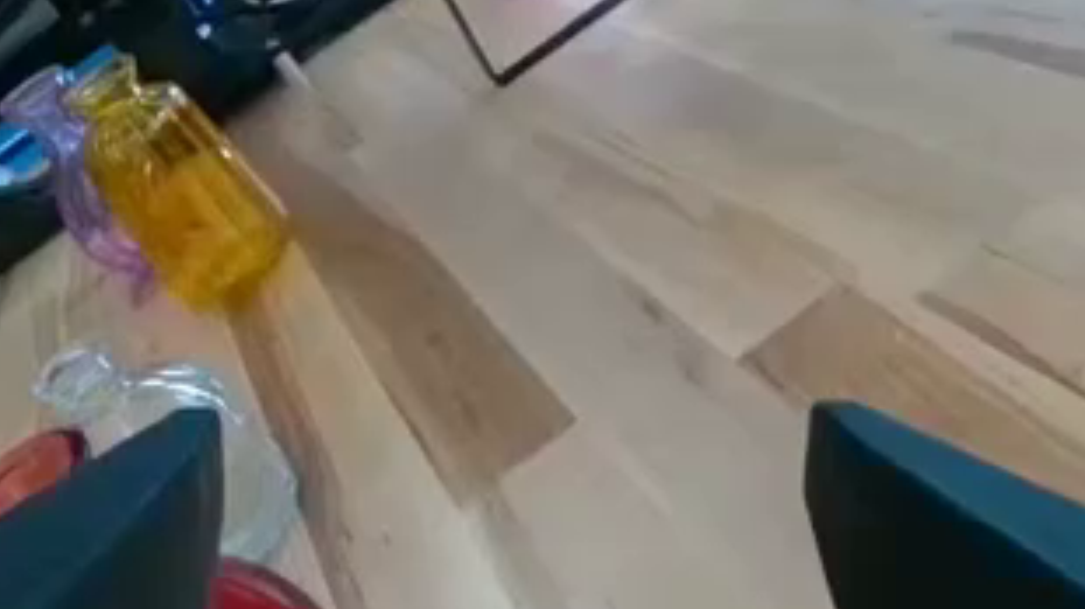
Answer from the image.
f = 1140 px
[request] Based on the image, is the yellow vase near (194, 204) more than 4 centimetres across?
[reply] Yes.
[request] Tell me: right or left, which way does the yellow vase have to move to be centred across the width of the photo?
[reply] Right.
